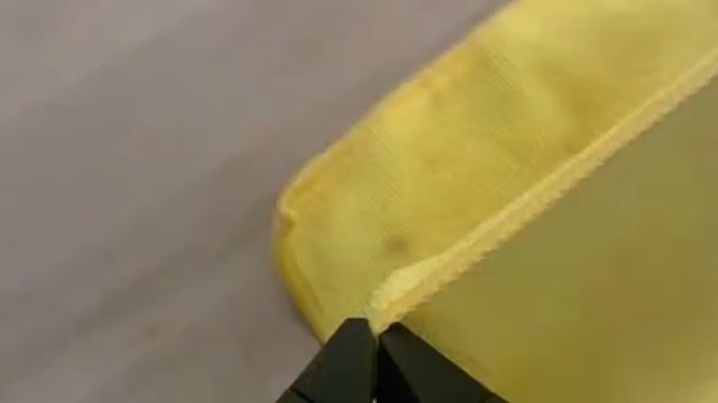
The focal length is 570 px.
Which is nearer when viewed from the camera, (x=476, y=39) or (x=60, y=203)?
(x=60, y=203)

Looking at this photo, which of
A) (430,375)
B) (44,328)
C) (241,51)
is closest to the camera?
(430,375)

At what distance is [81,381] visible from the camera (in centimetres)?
16.7

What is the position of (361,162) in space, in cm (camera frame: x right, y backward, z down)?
(0.1, -18.7, -1.2)

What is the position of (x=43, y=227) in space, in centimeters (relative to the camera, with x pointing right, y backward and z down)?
(-9.9, -17.3, 0.8)

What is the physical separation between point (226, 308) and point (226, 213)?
0.099 ft

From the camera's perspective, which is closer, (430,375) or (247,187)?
(430,375)

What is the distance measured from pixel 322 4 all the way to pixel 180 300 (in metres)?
0.11

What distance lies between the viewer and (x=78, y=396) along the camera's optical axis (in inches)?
6.56

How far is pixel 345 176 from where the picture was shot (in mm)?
186

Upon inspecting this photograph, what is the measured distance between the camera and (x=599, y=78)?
0.645 feet

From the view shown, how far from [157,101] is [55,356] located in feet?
0.28

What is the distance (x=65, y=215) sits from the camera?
174mm

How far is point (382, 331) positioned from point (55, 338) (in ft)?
0.40

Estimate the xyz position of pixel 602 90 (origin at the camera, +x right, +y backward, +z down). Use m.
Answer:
(0.080, -0.196, -0.036)

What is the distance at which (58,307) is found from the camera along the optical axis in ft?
0.56

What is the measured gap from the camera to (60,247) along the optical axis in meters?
0.17

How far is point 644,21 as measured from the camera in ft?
0.66

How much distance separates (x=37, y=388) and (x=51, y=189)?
0.203 feet

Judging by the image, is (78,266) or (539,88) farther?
(539,88)

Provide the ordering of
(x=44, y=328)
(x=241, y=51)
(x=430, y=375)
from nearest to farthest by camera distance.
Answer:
(x=430, y=375), (x=44, y=328), (x=241, y=51)

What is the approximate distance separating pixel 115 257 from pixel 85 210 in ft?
0.06

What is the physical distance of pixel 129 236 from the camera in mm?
176
